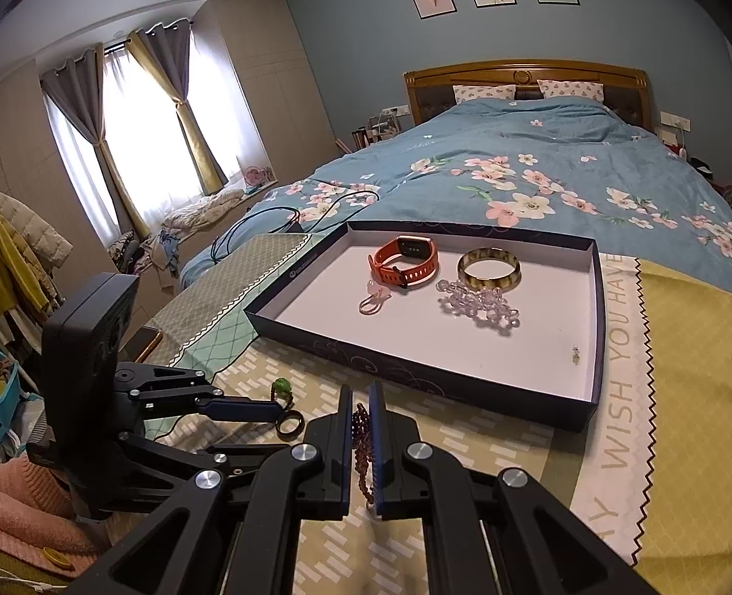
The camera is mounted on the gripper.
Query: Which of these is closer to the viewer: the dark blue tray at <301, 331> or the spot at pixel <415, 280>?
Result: the dark blue tray at <301, 331>
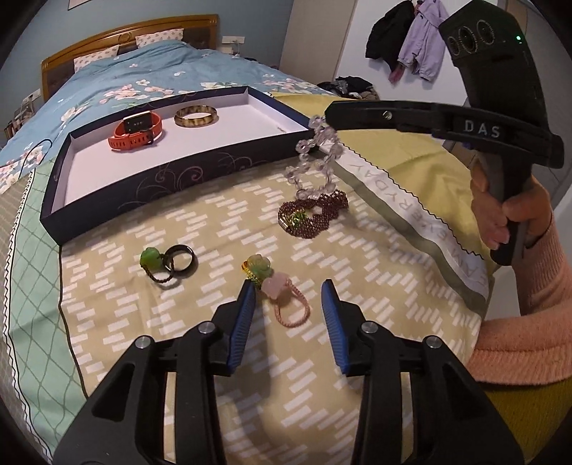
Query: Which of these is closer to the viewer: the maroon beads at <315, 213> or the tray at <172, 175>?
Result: the tray
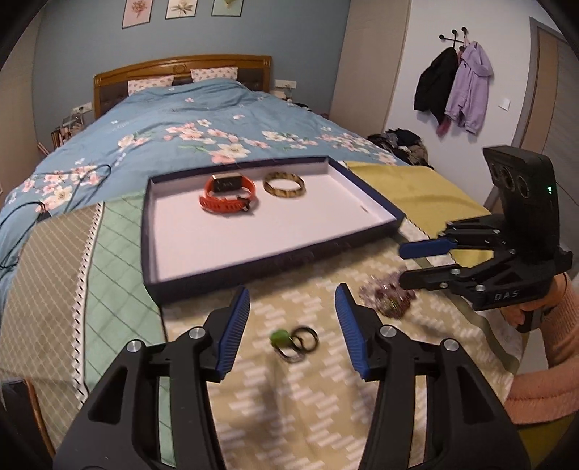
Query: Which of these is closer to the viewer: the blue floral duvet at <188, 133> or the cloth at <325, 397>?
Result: the cloth
